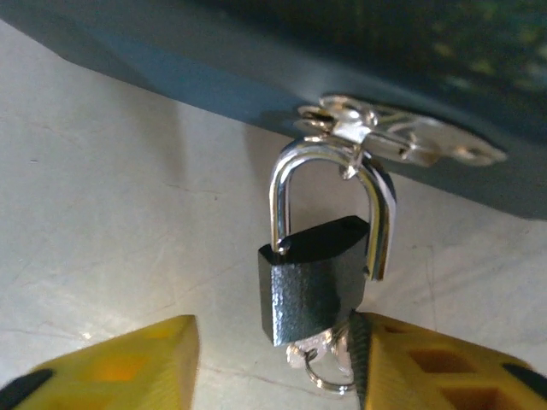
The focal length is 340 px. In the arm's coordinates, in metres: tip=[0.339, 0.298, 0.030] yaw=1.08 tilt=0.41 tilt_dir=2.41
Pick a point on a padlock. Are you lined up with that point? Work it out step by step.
Padlock: pixel (314, 269)
Going straight down, the gripper lands at: (274, 332)
Offset right in the picture ≈ 0.008 m
Offset up in the picture ≈ 0.020 m
Picture right, in the arm's axes = (cos(yaw), sin(yaw)) = (cos(1.08), sin(1.08)) = (0.471, 0.882)
Picture up, in the arm's axes = (-sin(yaw), cos(yaw)) = (-0.882, 0.471)
Move = offset right · picture right + offset up · picture up = 0.008 · (0.471, 0.882) + 0.020 · (-0.882, 0.471) = (-0.014, 0.016) m
Goal = tip + move = (0.339, 0.298) + (-0.014, 0.016) = (0.325, 0.314) m
Length of the move = √((-0.014)² + 0.016²) = 0.021 m
Lined up (within 0.02 m)? 0.021 ≥ 0.02, so no
